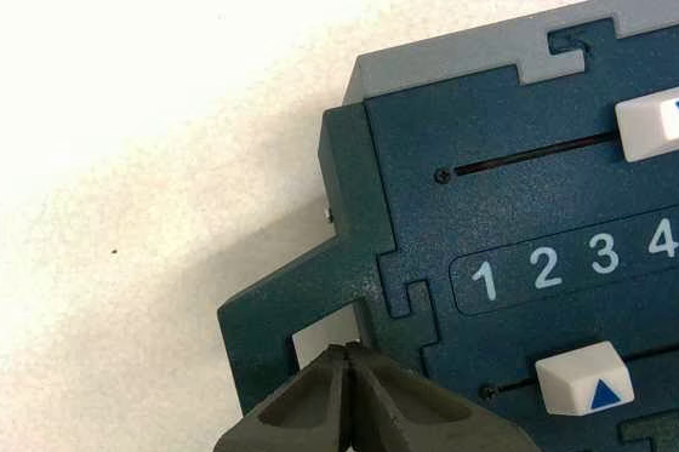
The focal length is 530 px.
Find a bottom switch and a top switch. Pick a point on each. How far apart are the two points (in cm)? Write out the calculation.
Bottom switch: at (582, 375), depth ≈ 12.7 cm
Top switch: at (671, 119), depth ≈ 12.0 cm
Offset across the image ≈ 6.3 cm
Depth offset = 12.7 - 12.0 = 0.7 cm
Total distance = √(offset across the image² + depth offset²) = √(6.3² + 0.7²) = 6.3 cm
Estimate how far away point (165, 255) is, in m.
0.199
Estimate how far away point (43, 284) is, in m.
0.200
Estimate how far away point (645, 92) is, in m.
0.129
